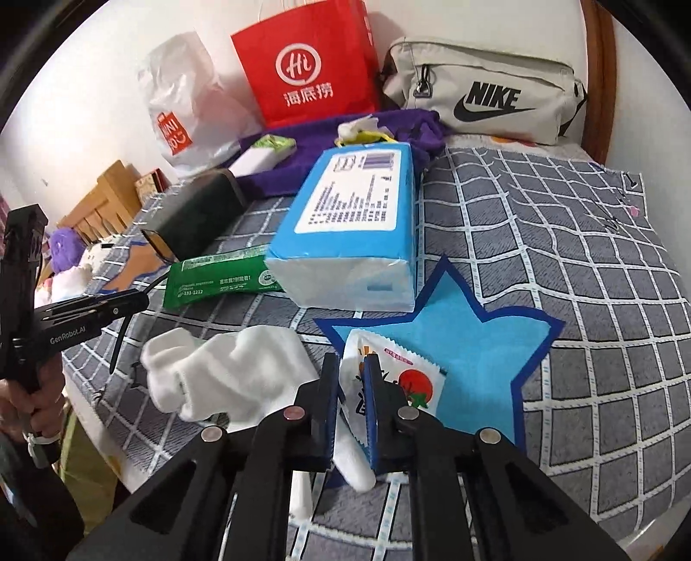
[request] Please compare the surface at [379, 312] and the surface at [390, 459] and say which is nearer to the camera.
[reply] the surface at [390, 459]
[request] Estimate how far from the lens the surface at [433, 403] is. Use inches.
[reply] 5.1 inches
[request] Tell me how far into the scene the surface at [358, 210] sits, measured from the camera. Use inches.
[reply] 6.5 inches
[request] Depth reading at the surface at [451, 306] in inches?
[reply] 6.7 inches
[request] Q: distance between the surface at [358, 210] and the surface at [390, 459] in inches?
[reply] 5.6 inches
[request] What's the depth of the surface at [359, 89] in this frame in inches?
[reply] 14.0 inches
